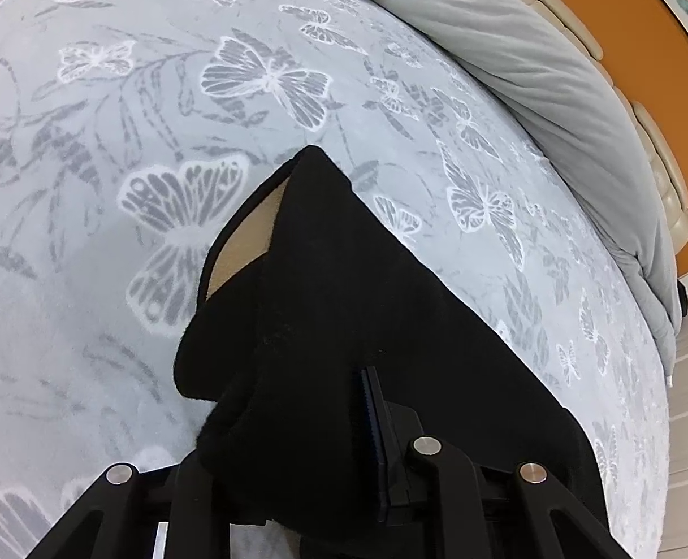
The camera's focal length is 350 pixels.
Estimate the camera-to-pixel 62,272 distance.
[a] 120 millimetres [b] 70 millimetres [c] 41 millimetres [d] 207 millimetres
[a]
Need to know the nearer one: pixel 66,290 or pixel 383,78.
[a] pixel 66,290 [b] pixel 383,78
[a]
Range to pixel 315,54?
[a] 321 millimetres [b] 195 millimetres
[a]
